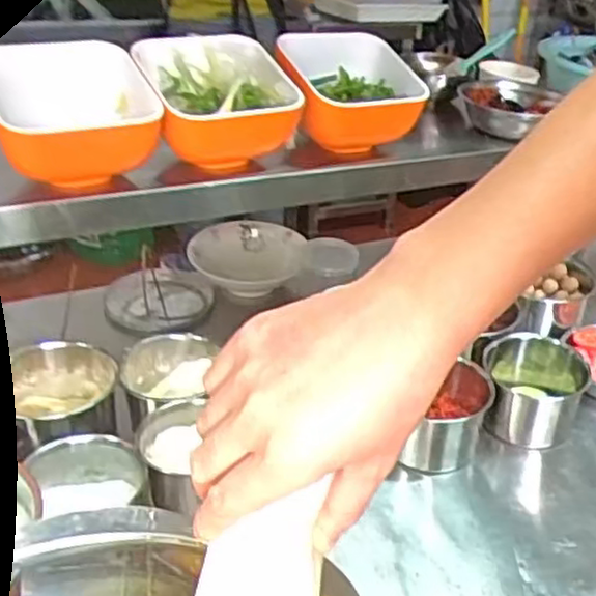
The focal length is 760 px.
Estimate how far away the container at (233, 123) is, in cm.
83.4
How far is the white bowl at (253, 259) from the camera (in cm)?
116.2
